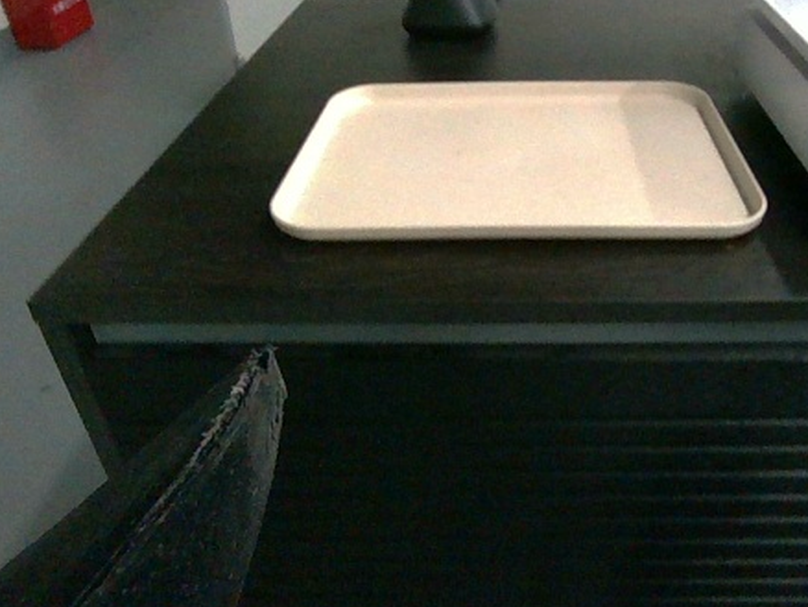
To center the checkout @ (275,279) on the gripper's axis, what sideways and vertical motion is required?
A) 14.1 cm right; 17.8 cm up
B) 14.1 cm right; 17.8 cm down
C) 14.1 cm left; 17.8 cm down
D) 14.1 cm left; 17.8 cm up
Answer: C
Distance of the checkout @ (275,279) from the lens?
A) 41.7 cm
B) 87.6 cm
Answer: A
